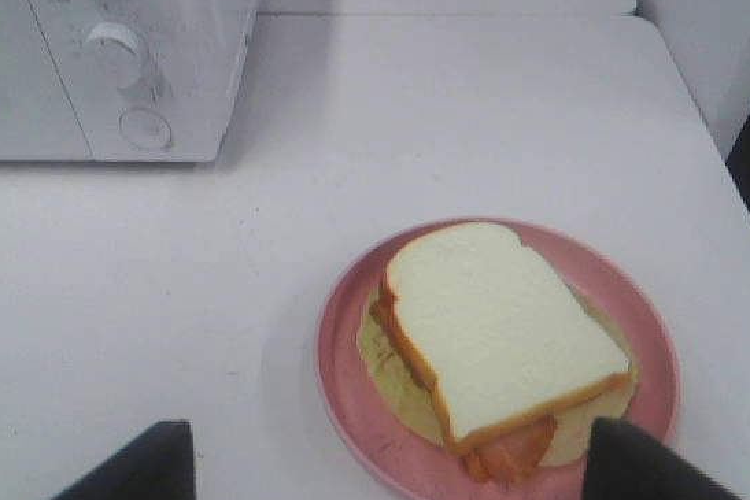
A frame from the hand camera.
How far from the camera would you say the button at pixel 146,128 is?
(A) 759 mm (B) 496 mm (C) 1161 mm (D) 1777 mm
B
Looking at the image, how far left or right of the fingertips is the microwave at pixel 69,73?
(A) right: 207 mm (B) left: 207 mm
B
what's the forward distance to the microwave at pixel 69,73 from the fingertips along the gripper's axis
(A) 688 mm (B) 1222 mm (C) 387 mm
C
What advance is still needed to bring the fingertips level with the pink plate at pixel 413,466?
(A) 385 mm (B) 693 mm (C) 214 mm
C
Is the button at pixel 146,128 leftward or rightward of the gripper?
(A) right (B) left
B
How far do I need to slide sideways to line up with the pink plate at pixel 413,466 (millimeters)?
right: 16 mm
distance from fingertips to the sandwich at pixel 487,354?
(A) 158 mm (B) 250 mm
B
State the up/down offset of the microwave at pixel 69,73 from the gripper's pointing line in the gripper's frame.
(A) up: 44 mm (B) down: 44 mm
A
